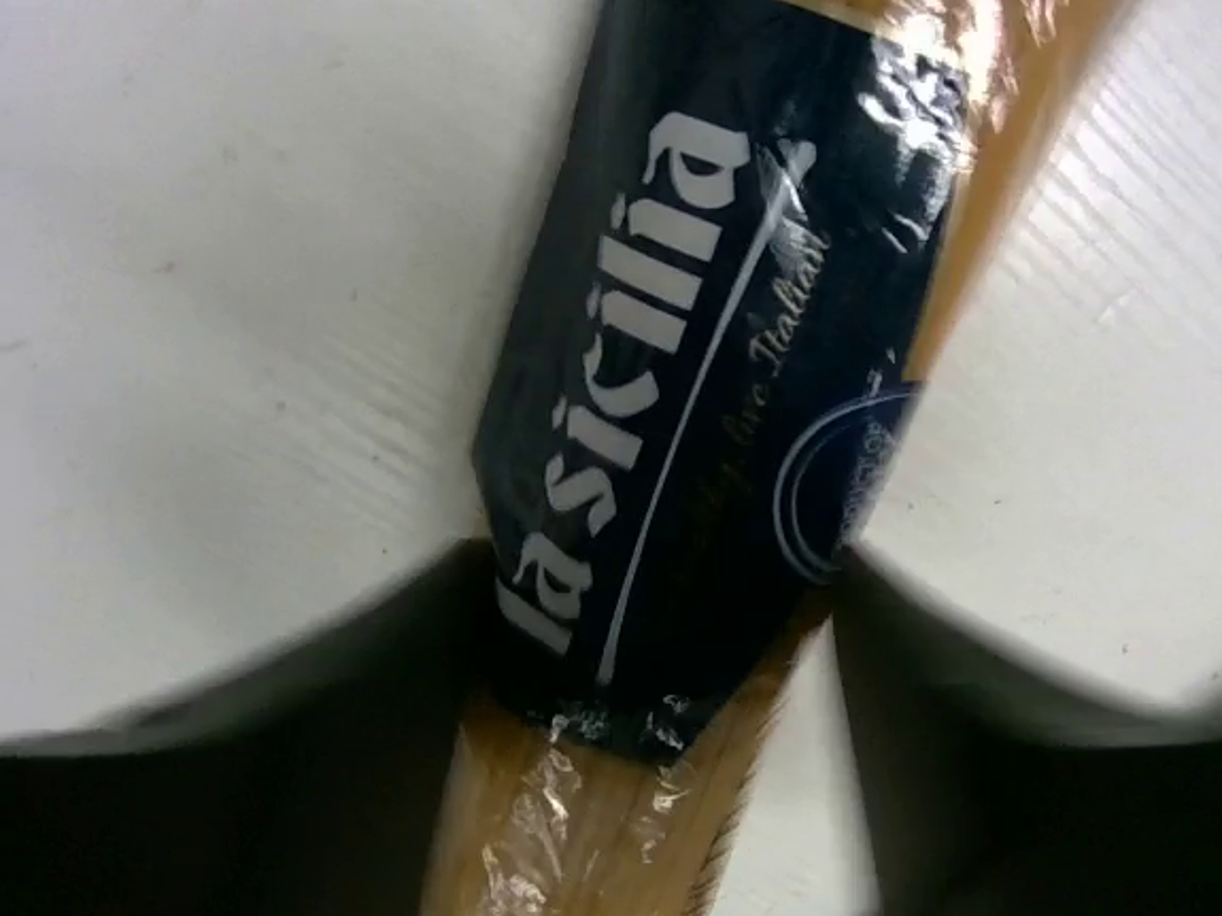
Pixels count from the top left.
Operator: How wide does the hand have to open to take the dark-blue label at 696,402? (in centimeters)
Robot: Approx. 5.7cm.
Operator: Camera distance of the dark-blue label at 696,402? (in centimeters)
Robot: Approx. 11.2cm.
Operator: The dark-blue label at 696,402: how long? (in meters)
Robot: Approx. 0.104m.
